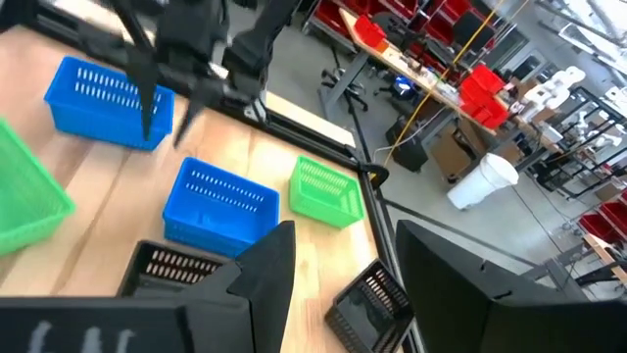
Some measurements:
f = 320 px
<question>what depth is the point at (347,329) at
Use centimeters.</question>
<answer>44.0 centimeters</answer>
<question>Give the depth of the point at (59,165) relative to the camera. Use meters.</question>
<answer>0.402 meters</answer>
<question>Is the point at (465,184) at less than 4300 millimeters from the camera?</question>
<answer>yes</answer>
